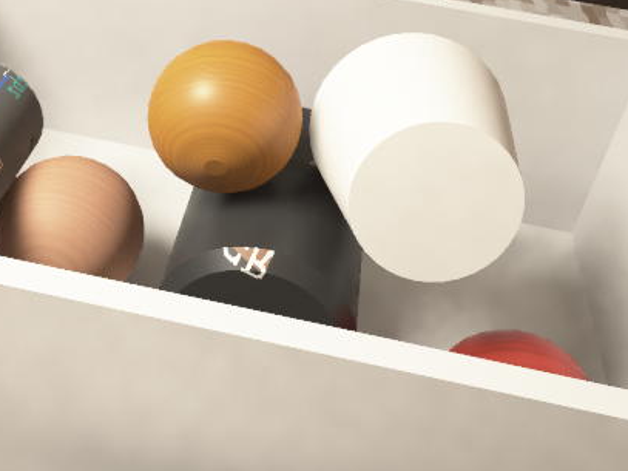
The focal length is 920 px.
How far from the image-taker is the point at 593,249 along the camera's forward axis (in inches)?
19.28

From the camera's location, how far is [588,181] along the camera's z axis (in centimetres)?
50.7

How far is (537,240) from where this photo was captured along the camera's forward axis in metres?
0.518

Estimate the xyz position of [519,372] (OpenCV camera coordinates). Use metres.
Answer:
(0.055, 0.037, 0.264)

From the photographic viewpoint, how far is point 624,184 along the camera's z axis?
18.23 inches

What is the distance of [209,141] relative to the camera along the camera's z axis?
1.097 ft

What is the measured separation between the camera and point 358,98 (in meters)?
0.331

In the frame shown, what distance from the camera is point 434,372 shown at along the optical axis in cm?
25.8

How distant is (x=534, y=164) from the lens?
50.4 cm

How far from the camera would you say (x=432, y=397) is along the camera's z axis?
0.261 meters
